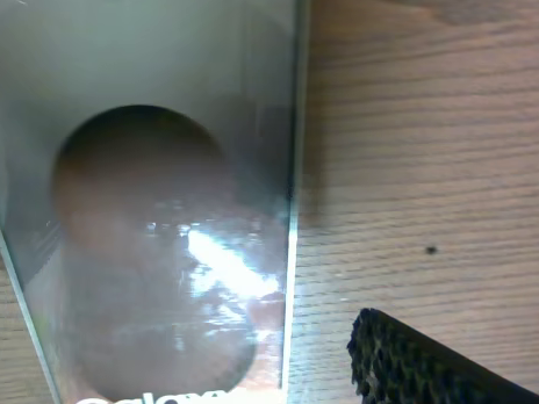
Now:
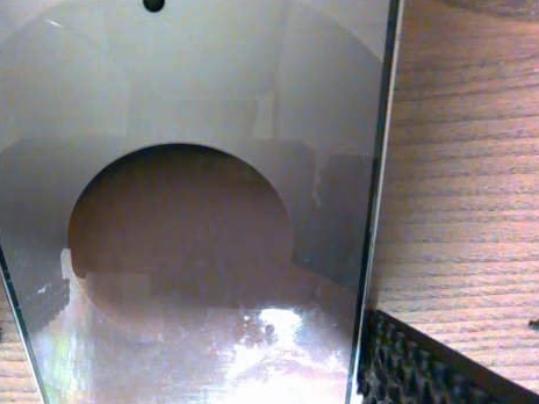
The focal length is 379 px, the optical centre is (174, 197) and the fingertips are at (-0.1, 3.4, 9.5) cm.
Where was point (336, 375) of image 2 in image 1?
[273, 296]
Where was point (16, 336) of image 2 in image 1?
[9, 280]
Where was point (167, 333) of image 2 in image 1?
[140, 267]
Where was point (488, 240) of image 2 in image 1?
[391, 183]
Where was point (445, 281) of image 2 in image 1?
[360, 217]
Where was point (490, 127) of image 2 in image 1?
[386, 89]
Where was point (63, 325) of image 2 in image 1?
[51, 270]
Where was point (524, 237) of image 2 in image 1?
[418, 179]
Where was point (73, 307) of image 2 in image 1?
[61, 251]
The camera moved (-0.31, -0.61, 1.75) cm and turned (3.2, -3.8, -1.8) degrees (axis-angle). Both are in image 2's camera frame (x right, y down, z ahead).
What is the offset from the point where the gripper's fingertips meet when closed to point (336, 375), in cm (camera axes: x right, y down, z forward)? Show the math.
Match in image 1: (273, 296)
Lens distortion: small
Without the rotation = (273, 296) rotated by (-3.2, 3.8, 1.8) degrees = (299, 325)
Shift in y = 325 - 375 = -50 px
Pixels from centre = 325 - 197 = 128 px
Depth = (focal length × move down - pixels from centre × move ahead) / shift = (379 × (-0.61) - 128 × 1.75) / (-50) = (-231.19 - 224) / (-50) = -455.19 / (-50) = 9.1 cm
Right of the camera = (x - centre x) × depth / focal length = (336 - 174) × 9.1 / 379 = 3.9 cm
Down from the camera = (y - centre y) × depth / focal length = (375 - 197) × 9.1 / 379 = 4.3 cm
Offset = (right, down, depth) - fingertips = (3.9, 4.3, 9.1) - (-0.1, 3.4, 9.5) = (4.0, 0.9, -0.4) cm
Would the fingertips close on that exact spot? maybe
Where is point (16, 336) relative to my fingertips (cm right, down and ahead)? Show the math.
Match in image 1: (9, 280)
Lens distortion: small
Without the rotation = (9, 280) rotated by (-3.2, 3.8, 1.8) degrees = (33, 295)
Shift in y = 295 - 336 = -41 px
Pixels from centre = 295 - 197 = 98 px
Depth = (focal length × move down - pixels from centre × move ahead) / shift = (379 × (-0.61) - 98 × 1.75) / (-41) = (-231.19 - 171.5) / (-41) = -402.69 / (-41) = 9.8 cm
Right of the camera = (x - centre x) × depth / focal length = (16 - 174) × 9.8 / 379 = -4.1 cm
Down from the camera = (y - centre y) × depth / focal length = (336 - 197) × 9.8 / 379 = 3.6 cm
Offset = (right, down, depth) - fingertips = (-4.1, 3.6, 9.8) - (-0.1, 3.4, 9.5) = (-4.0, 0.2, 0.3) cm
Would the fingertips close on that exact spot? maybe
